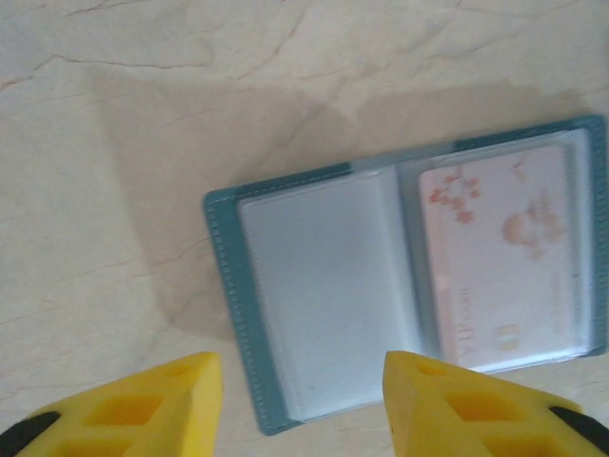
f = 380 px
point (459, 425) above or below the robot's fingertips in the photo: below
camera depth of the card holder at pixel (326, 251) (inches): 5.6
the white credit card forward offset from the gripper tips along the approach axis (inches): 2.4
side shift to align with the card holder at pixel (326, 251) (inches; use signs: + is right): +0.4
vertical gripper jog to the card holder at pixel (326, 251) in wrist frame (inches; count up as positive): +0.1
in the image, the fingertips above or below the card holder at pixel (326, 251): below
